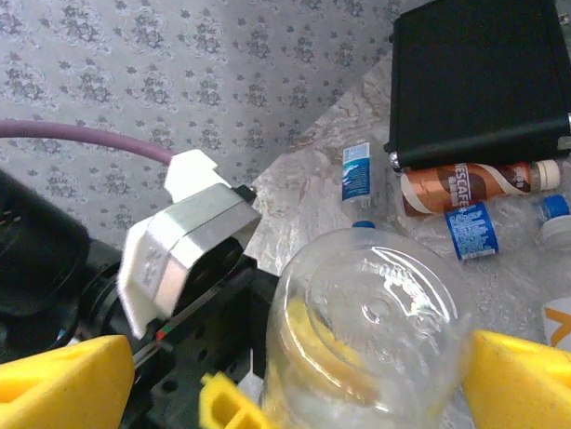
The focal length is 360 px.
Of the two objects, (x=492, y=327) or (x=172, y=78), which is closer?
(x=492, y=327)

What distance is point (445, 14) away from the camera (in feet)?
1.729

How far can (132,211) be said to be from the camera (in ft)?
2.298

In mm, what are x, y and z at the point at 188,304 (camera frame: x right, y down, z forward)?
(-43, 40, 162)

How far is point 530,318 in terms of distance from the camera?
35.7 centimetres

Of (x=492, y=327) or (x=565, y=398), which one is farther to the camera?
(x=492, y=327)

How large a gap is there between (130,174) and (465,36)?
57.5cm

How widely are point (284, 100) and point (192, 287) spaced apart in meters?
0.593

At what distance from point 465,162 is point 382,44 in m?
0.380

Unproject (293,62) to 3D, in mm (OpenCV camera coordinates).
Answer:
(14, -271, 646)

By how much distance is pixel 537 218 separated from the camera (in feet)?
1.269

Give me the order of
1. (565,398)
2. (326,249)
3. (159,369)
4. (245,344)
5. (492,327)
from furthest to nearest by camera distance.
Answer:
1. (492,327)
2. (245,344)
3. (159,369)
4. (326,249)
5. (565,398)

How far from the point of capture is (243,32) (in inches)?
22.85

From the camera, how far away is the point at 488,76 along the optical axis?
0.439 m

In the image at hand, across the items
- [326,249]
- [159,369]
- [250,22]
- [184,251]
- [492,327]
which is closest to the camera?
[326,249]

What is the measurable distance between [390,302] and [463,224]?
1.079 feet

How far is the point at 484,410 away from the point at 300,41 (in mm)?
646

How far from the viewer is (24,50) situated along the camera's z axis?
0.486 metres

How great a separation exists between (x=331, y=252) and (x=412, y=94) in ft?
1.509

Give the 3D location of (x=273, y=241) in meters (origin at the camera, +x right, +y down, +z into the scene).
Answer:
(-0.019, 0.044, 0.601)

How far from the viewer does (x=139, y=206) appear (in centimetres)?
70.0

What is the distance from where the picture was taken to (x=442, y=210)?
42.3 cm

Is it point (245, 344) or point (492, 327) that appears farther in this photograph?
point (492, 327)
